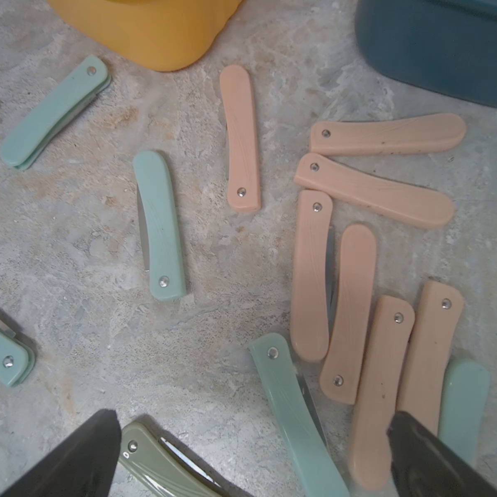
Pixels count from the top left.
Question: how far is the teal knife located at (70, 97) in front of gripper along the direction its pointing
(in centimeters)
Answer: 17 cm

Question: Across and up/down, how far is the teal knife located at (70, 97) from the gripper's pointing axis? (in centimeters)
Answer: 14 cm to the left, 10 cm up

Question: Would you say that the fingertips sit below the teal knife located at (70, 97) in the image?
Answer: yes

